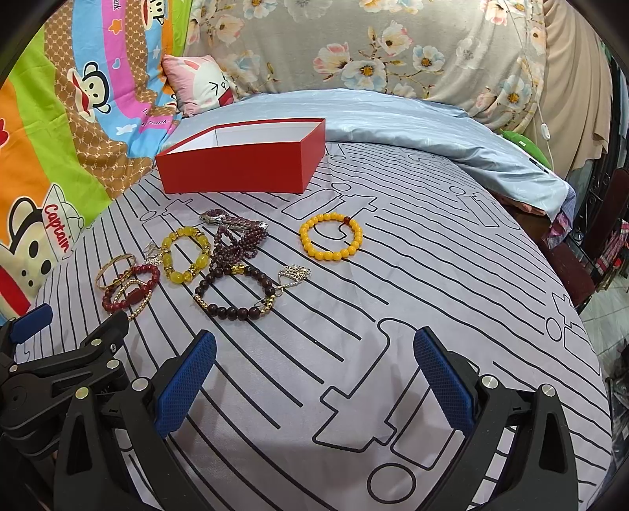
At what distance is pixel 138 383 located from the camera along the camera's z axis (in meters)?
0.06

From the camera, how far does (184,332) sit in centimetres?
15.2

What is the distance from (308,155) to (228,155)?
9.9 cm

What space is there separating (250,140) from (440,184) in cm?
35.2

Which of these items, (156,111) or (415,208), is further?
(156,111)

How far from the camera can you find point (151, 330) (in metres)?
0.15

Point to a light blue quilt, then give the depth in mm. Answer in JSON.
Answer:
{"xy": [413, 122], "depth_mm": 595}

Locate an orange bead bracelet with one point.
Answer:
(315,248)

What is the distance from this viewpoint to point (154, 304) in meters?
0.17

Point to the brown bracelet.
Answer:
[232,313]

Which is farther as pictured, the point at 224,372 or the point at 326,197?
the point at 326,197

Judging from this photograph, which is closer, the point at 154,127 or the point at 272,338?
the point at 272,338

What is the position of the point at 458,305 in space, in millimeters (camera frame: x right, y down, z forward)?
(110, 32, 164)

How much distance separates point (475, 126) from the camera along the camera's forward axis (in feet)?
2.63

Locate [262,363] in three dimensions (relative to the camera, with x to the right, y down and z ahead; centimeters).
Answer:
(-3.3, 6.1, 13.9)

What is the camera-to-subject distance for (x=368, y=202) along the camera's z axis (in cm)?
27.4

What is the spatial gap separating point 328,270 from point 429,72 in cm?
127.6

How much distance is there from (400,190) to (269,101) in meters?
0.89

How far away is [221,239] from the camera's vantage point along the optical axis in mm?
229

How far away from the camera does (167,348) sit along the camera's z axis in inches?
5.55
